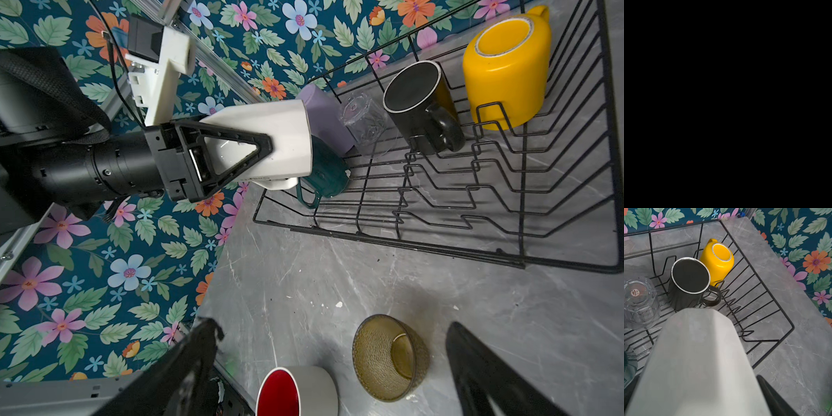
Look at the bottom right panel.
Could you figure out which of the point at (774,254) and the point at (736,240) is farther away?
point at (774,254)

Of the point at (815,277) and the point at (661,223), which has the smaller depth?
point at (661,223)

Roughly how far is the point at (815,277) from the point at (774,254) in the actual scene? I need it in m. Just the number.
0.188

Please give distance of the point at (661,223) from the point at (779,238). I need it in m. Just the number.
0.527

